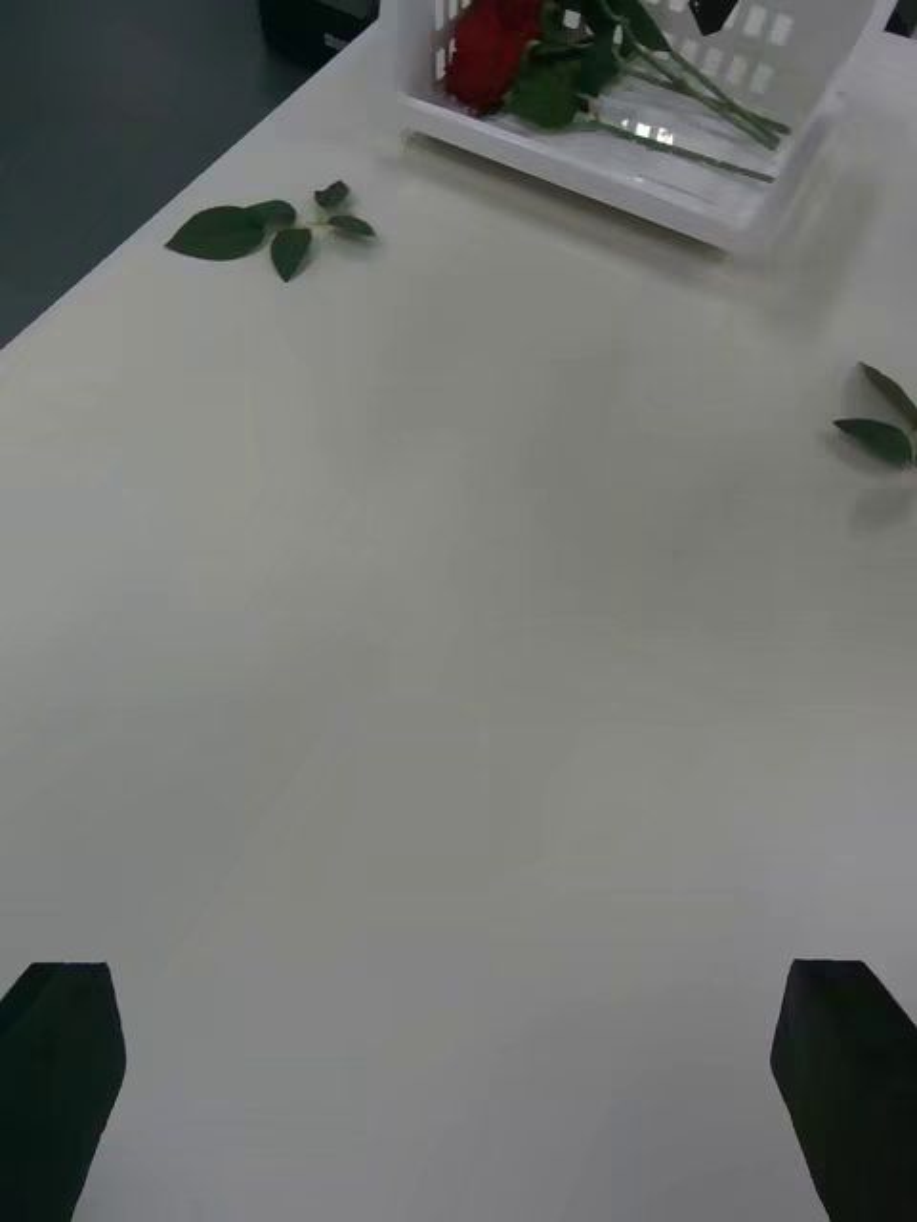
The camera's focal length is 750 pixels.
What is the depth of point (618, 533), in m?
0.476
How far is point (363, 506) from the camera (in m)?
0.473
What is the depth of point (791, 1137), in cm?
32.8
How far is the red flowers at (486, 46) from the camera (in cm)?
63.7
